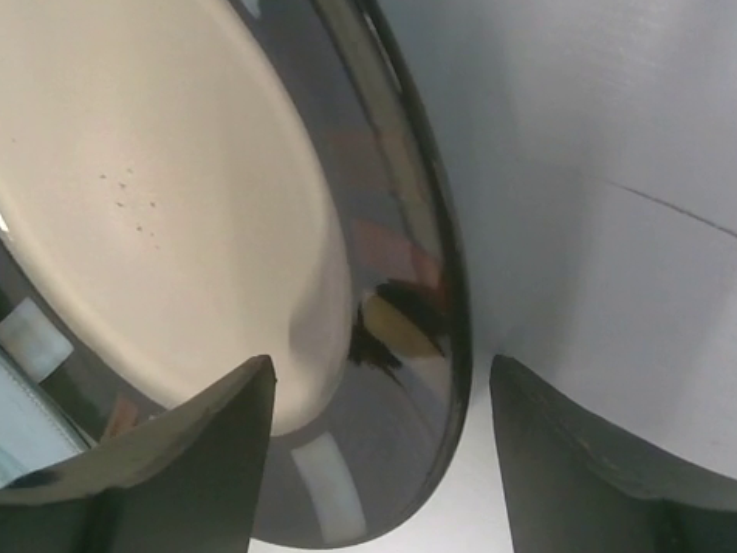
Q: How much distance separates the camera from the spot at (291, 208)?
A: 13.0 centimeters
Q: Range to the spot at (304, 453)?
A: 16.2 centimeters
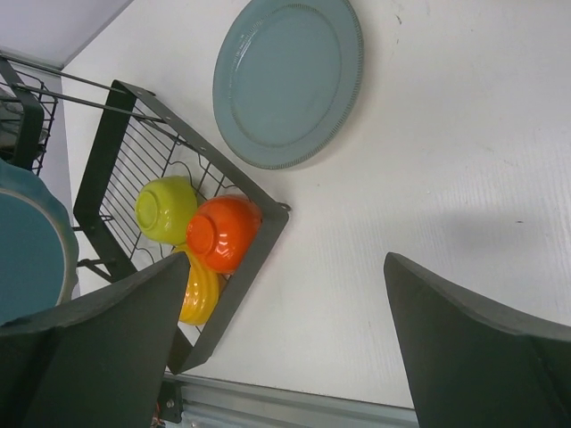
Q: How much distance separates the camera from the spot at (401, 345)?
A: 12.6 centimeters
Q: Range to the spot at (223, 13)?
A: 52.2 centimeters
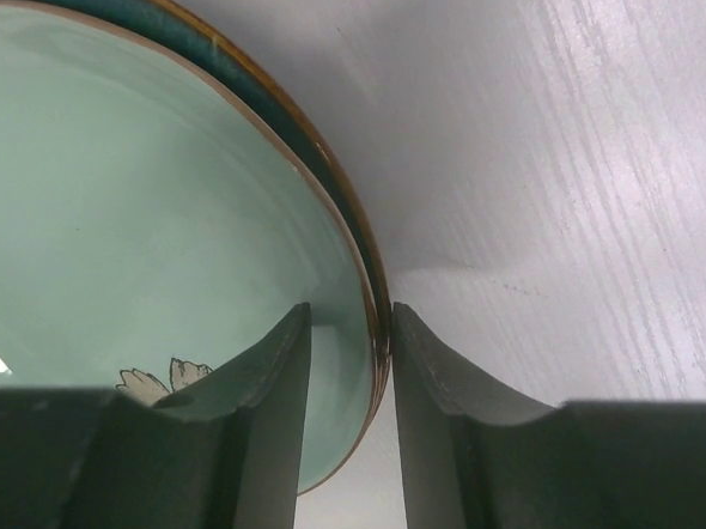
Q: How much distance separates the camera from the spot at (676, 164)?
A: 12.9 centimeters
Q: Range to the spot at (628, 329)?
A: 15.6 centimeters
